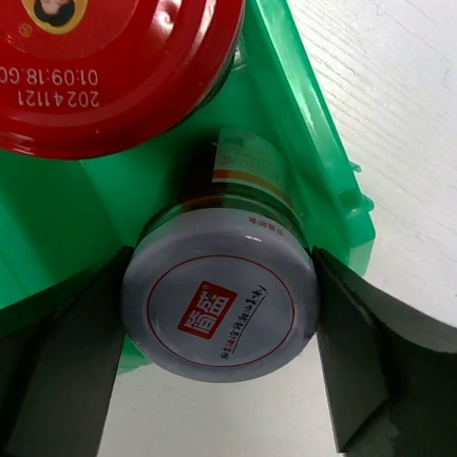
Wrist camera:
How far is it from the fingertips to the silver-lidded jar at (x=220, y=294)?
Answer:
39 millimetres
